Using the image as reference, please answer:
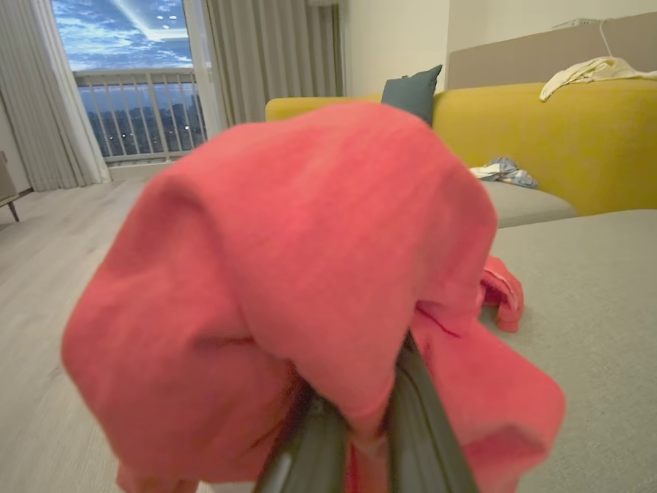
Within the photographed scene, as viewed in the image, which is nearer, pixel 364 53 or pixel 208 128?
pixel 364 53

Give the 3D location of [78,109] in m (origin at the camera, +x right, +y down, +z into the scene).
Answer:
(-2.102, -1.159, 3.037)

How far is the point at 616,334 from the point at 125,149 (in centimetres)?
395.2

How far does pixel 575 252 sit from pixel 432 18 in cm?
199.2

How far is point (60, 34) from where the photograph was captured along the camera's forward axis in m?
2.888

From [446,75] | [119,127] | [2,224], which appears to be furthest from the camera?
[119,127]

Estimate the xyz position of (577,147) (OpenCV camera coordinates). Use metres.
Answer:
(0.723, -0.288, 0.908)

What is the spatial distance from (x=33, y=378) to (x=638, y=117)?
5.551 ft

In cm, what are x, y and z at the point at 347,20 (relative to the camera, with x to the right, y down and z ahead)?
(17.8, -210.9, 315.0)

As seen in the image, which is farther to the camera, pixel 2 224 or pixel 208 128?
pixel 208 128

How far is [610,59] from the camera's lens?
3.057 feet

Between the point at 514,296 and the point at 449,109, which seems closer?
the point at 514,296

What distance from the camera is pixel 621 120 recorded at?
0.801 metres

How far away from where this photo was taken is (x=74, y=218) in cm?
225.9

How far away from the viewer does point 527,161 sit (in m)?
1.084

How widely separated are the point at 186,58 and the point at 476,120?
305.7 cm

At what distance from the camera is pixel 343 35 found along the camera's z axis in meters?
3.314

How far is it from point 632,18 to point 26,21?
12.567ft

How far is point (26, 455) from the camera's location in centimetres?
71.0

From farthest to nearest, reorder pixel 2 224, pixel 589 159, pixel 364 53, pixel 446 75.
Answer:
pixel 364 53 → pixel 2 224 → pixel 446 75 → pixel 589 159

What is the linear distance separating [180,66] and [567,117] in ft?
11.257

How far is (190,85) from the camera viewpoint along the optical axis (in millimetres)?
3415

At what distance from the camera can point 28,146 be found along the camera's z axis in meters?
2.963
